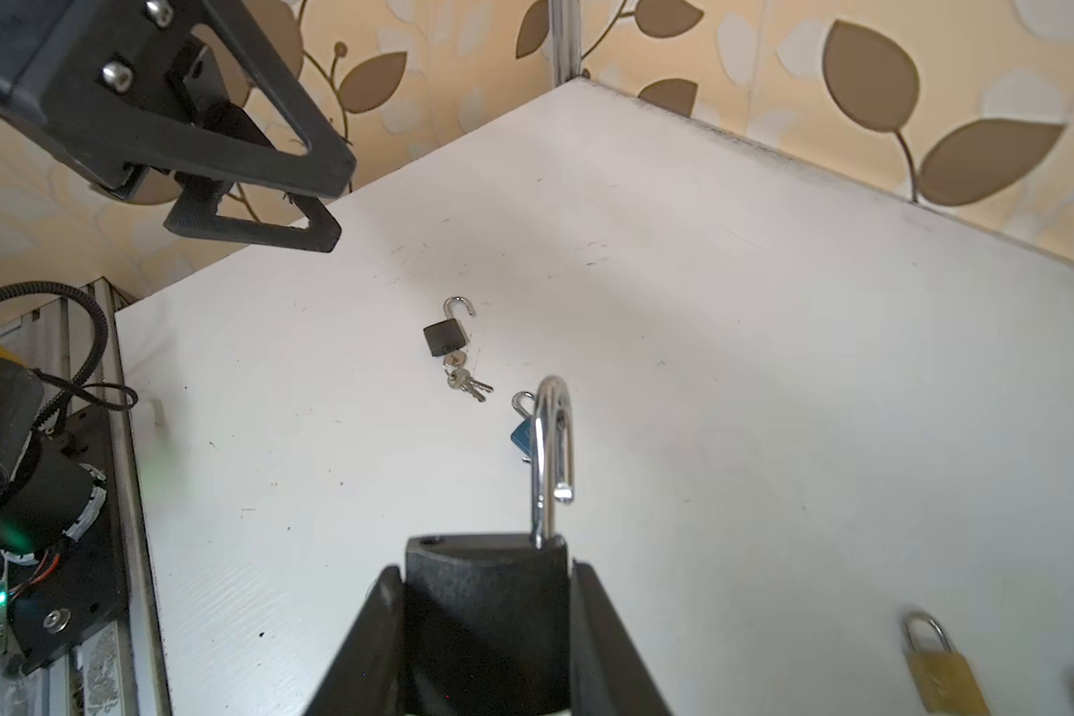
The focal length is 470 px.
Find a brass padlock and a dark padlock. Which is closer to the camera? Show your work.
Brass padlock: pixel (940, 669), depth ≈ 23.6 cm
Dark padlock: pixel (489, 587), depth ≈ 8.7 cm
Comparison: 8.7 < 23.6
Closer: dark padlock
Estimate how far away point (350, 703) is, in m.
0.061
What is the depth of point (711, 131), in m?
0.595
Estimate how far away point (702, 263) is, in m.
0.453
